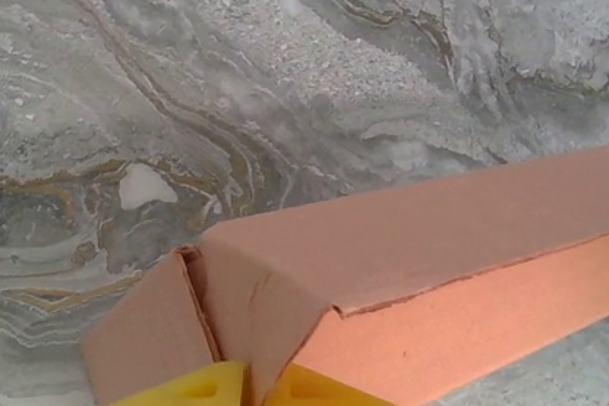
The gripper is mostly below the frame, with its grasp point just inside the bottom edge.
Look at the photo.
Operator: In the wrist camera image, what side-to-side and up-down translation aligns the tool tip with the paper box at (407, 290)? Measure in cm.
Robot: 2.5 cm to the right, 1.7 cm up
Operator: Let me know the depth of the paper box. Measure in cm.
Robot: 9.0 cm
